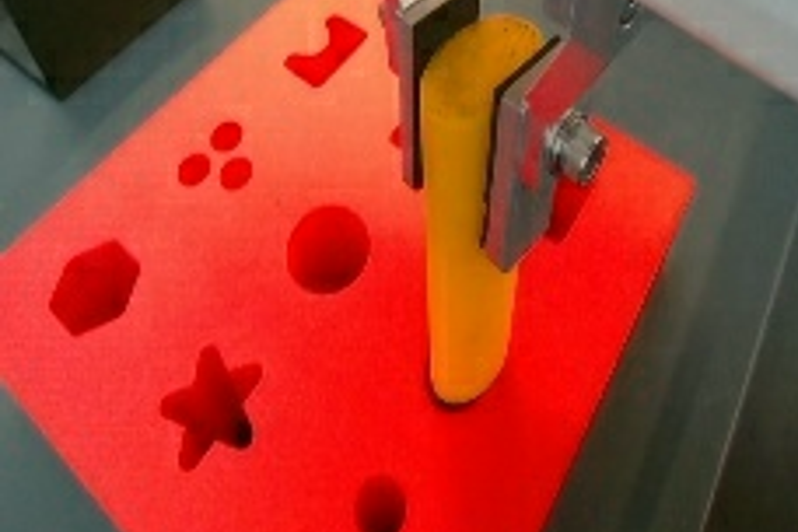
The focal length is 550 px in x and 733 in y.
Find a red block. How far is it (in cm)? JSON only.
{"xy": [246, 400], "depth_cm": 20.2}
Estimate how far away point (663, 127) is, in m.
0.34
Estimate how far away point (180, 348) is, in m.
0.21
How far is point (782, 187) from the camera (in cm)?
31.6
